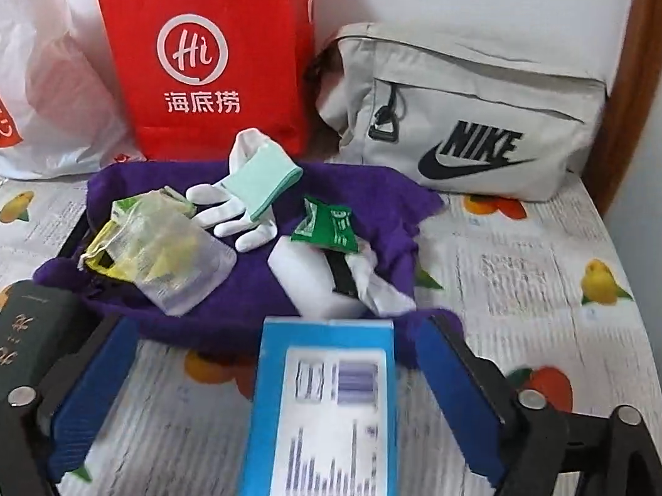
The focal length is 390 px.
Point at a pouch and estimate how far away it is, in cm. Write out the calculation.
Pixel: (176, 256)
Edges: (121, 220), (208, 295)
Size in the image = √((208 − 121)² + (295 − 220)²) = 115 px
Real size ≈ 10.4 cm
Depth = focal length × real size / size in the image = 390 × 10.4 / 115 = 35.3 cm
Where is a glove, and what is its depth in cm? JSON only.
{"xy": [234, 212], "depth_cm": 40.2}
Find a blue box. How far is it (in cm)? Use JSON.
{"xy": [323, 431], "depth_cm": 19.4}
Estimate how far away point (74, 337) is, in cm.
26.4
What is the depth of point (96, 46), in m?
0.519
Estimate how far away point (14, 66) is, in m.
0.350
